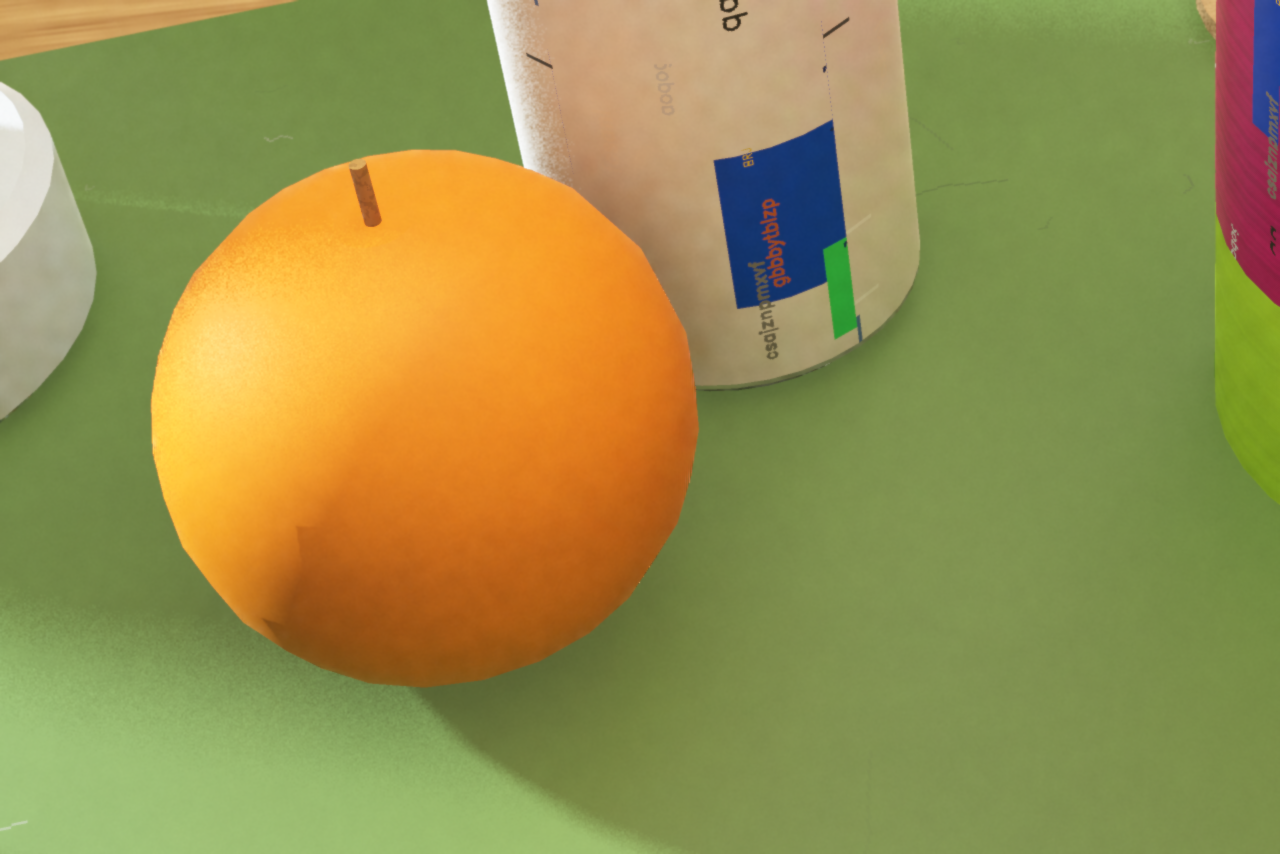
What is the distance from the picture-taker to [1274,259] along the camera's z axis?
1.207ft

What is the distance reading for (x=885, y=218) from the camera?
425 millimetres

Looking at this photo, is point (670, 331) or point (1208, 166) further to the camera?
point (1208, 166)

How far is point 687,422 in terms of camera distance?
375mm

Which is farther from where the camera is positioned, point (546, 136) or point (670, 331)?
point (546, 136)

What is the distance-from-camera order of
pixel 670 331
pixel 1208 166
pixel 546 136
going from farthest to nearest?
1. pixel 1208 166
2. pixel 546 136
3. pixel 670 331

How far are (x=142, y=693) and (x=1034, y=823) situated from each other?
143 mm

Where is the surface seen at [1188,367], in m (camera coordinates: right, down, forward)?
(0.092, -0.010, 0.425)

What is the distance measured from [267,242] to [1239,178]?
14.1 centimetres

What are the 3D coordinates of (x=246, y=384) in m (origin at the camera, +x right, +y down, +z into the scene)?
(-0.055, -0.006, 0.353)

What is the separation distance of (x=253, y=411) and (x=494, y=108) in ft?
0.57

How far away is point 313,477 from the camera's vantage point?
34.8 cm

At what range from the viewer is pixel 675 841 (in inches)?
14.46

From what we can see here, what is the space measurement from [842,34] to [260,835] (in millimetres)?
151

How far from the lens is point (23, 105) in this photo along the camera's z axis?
476 mm

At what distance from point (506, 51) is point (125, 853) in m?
0.14

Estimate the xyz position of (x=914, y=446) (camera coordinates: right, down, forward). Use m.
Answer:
(0.045, 0.003, 0.420)

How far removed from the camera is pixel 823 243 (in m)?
0.42

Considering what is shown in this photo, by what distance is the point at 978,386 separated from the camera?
1.407 ft

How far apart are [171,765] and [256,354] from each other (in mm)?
76

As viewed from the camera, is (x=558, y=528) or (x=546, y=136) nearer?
(x=558, y=528)

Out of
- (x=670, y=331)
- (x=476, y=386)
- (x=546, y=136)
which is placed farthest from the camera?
(x=546, y=136)

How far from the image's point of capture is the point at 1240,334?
0.39 meters
